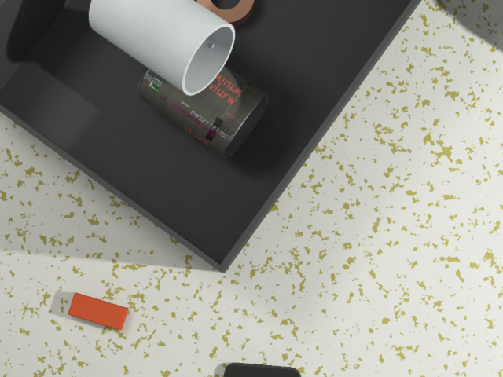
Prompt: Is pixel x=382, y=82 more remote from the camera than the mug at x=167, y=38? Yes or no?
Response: yes

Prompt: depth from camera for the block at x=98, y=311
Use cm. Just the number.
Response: 77

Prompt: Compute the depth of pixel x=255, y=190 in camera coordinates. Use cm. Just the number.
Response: 79

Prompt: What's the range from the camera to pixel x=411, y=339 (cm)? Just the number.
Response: 78

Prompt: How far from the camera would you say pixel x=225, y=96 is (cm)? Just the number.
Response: 73

